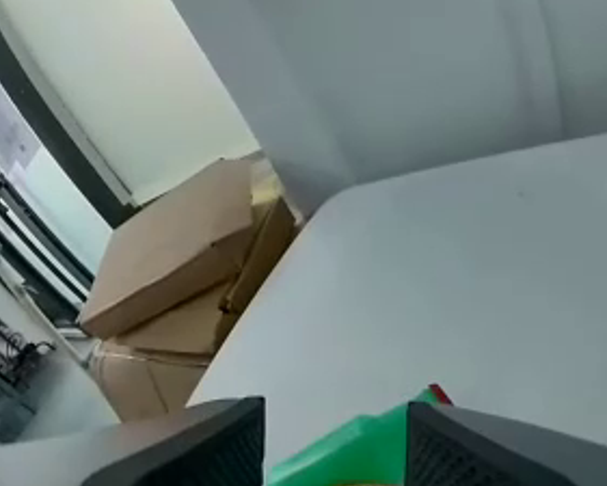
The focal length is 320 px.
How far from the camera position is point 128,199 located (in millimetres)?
1197

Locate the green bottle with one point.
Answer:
[342, 480]

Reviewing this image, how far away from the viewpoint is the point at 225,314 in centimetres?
34.8

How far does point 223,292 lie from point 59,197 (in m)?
1.429

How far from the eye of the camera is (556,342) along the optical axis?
0.468 feet

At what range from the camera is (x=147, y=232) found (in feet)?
1.490

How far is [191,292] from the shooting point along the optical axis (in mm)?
381

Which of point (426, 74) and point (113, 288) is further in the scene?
point (113, 288)

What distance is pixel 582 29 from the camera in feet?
0.789

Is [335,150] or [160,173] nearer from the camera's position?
[335,150]

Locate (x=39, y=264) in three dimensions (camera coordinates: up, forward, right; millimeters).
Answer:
(-133, 1833, -1717)

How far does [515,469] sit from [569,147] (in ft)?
1.057

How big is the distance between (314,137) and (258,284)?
8.07 inches

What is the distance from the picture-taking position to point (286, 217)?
0.480m

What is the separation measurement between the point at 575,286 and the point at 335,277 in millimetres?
187

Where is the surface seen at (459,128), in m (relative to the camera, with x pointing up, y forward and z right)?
(0.143, 0.364, 0.190)

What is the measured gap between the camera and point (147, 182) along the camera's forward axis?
1.113 metres
